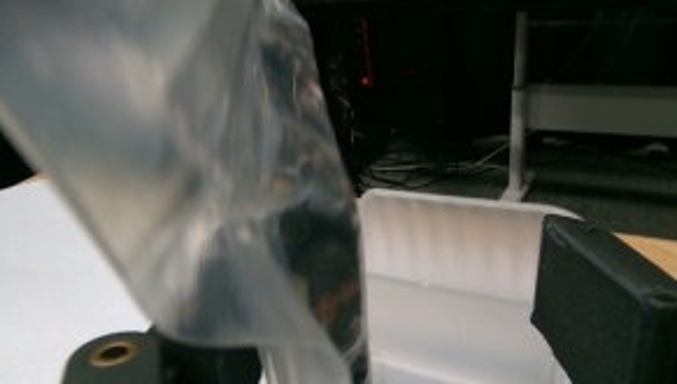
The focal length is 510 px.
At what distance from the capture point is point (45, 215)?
0.538 meters

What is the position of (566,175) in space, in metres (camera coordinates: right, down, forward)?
(0.793, -0.056, 1.721)

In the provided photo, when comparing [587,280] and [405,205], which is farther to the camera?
[405,205]

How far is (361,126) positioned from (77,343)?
5.715 ft

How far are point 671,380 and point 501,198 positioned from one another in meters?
1.625

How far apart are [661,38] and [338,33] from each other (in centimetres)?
107.8

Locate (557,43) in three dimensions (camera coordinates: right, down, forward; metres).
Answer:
(0.721, -0.490, 1.652)

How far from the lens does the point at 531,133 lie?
188.8cm

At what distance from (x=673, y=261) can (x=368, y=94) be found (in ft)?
5.752

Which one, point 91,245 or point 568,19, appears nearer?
point 91,245

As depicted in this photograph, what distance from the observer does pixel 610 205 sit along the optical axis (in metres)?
1.519

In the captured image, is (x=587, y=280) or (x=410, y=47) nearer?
(x=587, y=280)

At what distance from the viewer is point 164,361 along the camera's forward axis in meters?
0.066

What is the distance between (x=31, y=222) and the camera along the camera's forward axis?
52.8 cm

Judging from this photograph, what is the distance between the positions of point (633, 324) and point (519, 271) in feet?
0.621

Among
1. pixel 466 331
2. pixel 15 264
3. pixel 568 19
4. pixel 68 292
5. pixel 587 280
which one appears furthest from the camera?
pixel 568 19

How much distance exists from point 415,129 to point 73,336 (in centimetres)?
168.8

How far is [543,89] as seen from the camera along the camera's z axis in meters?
1.508

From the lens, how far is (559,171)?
176.2cm

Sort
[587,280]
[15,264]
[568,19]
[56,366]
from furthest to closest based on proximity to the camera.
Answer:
[568,19] > [15,264] > [56,366] > [587,280]

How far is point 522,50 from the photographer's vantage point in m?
1.440

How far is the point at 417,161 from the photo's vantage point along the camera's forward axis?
1.999 m

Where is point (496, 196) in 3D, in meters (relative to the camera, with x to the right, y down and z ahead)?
(0.541, 0.017, 1.702)
